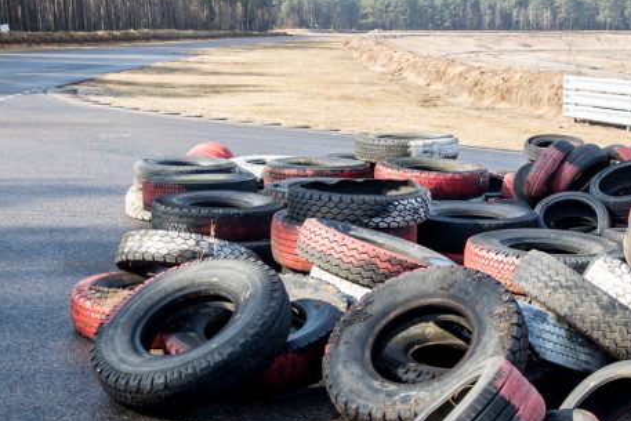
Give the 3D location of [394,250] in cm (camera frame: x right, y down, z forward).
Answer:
(55, 28, 606)

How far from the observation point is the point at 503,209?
802cm

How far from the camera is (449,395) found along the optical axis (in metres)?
3.79

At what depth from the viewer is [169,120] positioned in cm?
2057

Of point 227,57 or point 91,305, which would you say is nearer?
point 91,305

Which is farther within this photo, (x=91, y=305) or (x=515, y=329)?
(x=91, y=305)

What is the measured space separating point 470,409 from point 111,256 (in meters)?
5.47

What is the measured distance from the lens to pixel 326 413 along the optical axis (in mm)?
4812

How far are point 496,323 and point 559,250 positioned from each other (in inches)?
95.9

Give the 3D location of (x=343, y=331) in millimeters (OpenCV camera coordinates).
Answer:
(159, 681, 4902)

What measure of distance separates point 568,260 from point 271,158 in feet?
18.2

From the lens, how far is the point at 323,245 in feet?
19.5

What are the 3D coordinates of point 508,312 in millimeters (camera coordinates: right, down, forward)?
(1021, 537, 4546)

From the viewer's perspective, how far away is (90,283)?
6422 millimetres

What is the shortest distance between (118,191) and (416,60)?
34.0 m

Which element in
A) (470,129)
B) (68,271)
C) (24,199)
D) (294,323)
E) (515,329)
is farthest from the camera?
(470,129)

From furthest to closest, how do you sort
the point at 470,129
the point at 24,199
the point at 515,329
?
the point at 470,129 > the point at 24,199 > the point at 515,329

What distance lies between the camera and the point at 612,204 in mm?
8149

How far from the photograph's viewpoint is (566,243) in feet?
22.1

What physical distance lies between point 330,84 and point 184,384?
108 feet

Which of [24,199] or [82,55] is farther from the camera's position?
[82,55]

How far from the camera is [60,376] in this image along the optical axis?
5300mm

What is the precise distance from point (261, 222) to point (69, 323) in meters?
1.75
